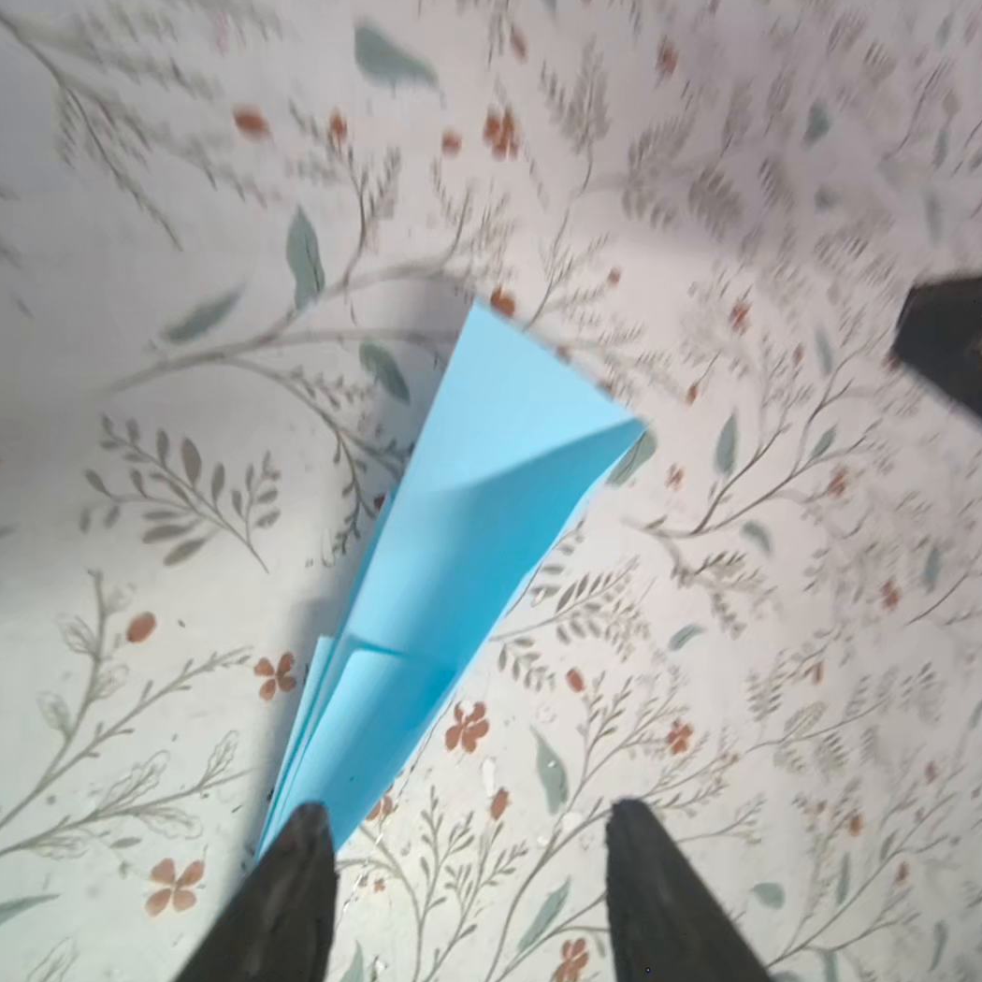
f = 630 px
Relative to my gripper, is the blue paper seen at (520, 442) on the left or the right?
right
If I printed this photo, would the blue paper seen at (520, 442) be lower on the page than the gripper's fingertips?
no
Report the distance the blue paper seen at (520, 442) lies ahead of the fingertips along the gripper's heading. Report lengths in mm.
144
